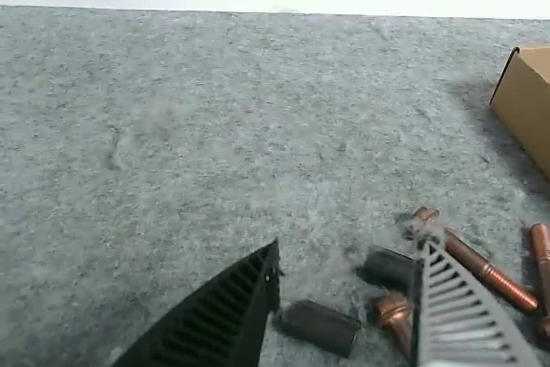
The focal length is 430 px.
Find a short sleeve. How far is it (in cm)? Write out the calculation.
Pixel: (320, 327)
Edge pixels: (309, 343), (324, 306)
Size in pixels = √((324 − 309)² + (343 − 306)²) = 40 px
Actual size ≈ 1.7 cm
Depth = focal length × actual size / size in pixels = 430 × 1.7 / 40 = 18.3 cm
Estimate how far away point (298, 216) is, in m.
0.247
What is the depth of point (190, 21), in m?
0.397
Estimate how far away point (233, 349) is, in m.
0.089
